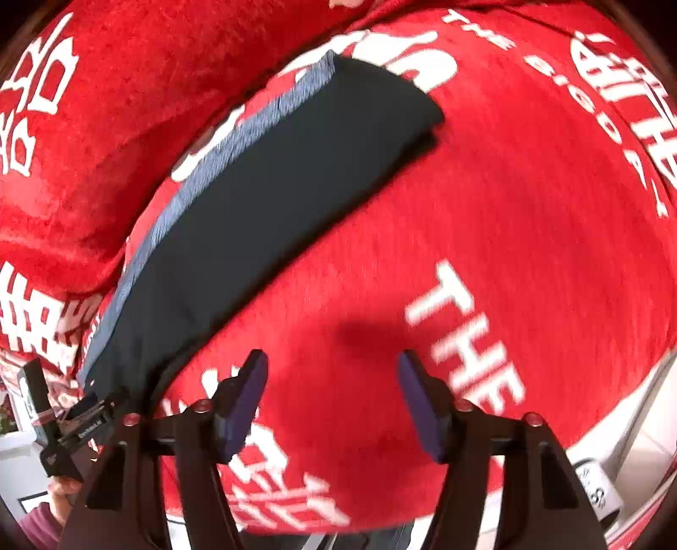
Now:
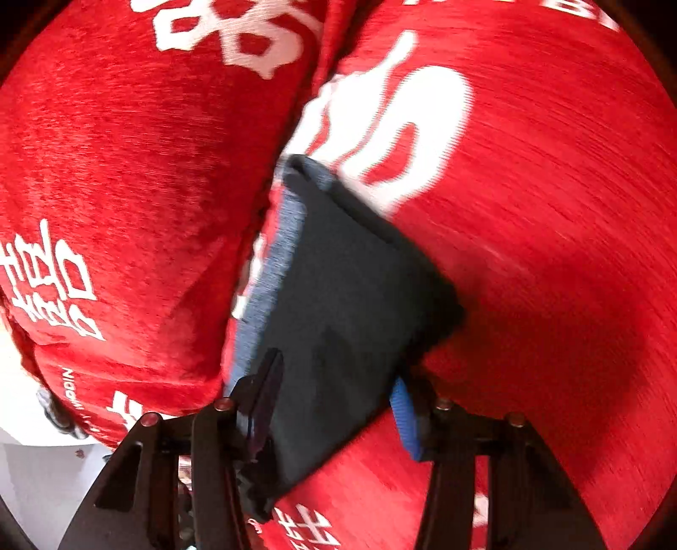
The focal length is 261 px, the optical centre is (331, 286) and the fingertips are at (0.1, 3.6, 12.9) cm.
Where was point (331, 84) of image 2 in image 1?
[364, 32]
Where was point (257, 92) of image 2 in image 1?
[318, 9]
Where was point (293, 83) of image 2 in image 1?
[340, 18]
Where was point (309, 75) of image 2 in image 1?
[352, 20]
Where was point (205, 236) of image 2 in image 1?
[206, 82]
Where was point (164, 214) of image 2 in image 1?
[193, 47]
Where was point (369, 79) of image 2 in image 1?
[395, 41]
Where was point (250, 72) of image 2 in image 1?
out of view
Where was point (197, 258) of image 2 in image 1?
[184, 99]
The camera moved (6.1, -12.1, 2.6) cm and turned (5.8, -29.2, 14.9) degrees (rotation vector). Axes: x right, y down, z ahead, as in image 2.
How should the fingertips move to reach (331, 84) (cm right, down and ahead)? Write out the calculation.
Same point in image 1: (364, 32)
Lens distortion: too large to triangulate
Depth by eye: about 17.2 cm
Right of the camera: about 0.0 cm
Down from the camera: about -17.2 cm
From the fingertips = (right, down, depth) - fingertips = (0.0, -17.2, 17.2) - (0.1, 3.6, 12.9) = (-0.1, -20.8, 4.3) cm
Would closing now pinch that exact spot? no
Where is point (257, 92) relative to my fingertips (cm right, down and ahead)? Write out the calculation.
Same point in image 1: (318, 9)
Lens distortion: too large to triangulate
Depth by eye: about 16.8 cm
Right of the camera: about -6.2 cm
Down from the camera: about -16.3 cm
From the fingertips = (right, down, depth) - fingertips = (-6.2, -16.3, 16.8) - (0.1, 3.6, 12.9) = (-6.3, -19.9, 3.9) cm
Would closing now pinch that exact spot? no
